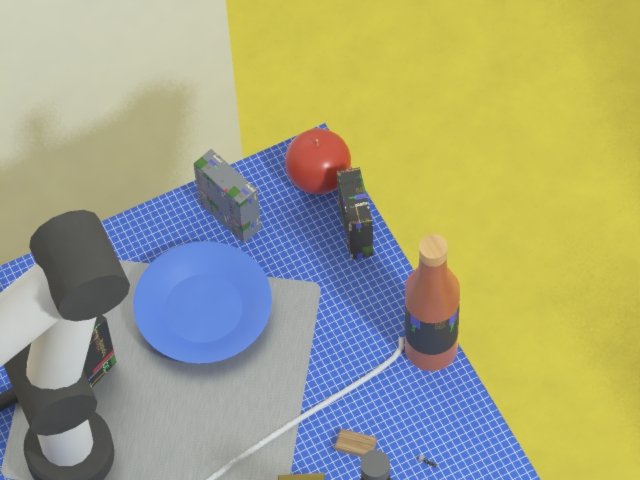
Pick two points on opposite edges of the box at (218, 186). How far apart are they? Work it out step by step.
True size ≈ 10.8 cm
Edge pixels: (194, 165), (260, 225)
Apparent size = √((260 - 194)² + (225 - 165)²) = 89 px
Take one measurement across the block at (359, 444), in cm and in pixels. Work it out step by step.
True size ≈ 4.2 cm
Edge pixels: (337, 439), (374, 448)
Apparent size = √((374 - 337)² + (448 - 439)²) = 38 px
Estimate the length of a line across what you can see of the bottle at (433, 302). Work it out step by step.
True size ≈ 5.8 cm
Edge pixels: (405, 302), (459, 302)
Apparent size = 459 - 405 = 54 px
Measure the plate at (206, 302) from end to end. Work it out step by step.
True size ≈ 15.8 cm
Edge pixels: (133, 302), (271, 302)
Apparent size = 271 - 133 = 138 px
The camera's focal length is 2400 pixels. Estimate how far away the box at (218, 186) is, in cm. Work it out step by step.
Distance = focal length × true size / apparent size = 2400 × 10.8 / 89 = 291.2 cm
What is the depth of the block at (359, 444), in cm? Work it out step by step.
Distance = focal length × true size / apparent size = 2400 × 4.2 / 38 = 265.3 cm
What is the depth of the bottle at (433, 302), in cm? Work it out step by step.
Distance = focal length × true size / apparent size = 2400 × 5.8 / 54 = 257.8 cm
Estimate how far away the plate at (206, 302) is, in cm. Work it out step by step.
Distance = focal length × true size / apparent size = 2400 × 15.8 / 138 = 274.8 cm
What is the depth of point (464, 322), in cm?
342.7
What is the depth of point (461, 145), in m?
3.576
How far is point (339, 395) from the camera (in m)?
2.694
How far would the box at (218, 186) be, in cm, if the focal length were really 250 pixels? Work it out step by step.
Distance = focal length × true size / apparent size = 250 × 10.8 / 89 = 30.3 cm
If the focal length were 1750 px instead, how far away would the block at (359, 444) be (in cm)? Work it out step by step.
Distance = focal length × true size / apparent size = 1750 × 4.2 / 38 = 193.4 cm
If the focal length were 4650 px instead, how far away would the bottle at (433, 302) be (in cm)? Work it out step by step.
Distance = focal length × true size / apparent size = 4650 × 5.8 / 54 = 499.4 cm
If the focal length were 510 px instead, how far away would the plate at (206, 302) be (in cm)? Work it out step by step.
Distance = focal length × true size / apparent size = 510 × 15.8 / 138 = 58.4 cm
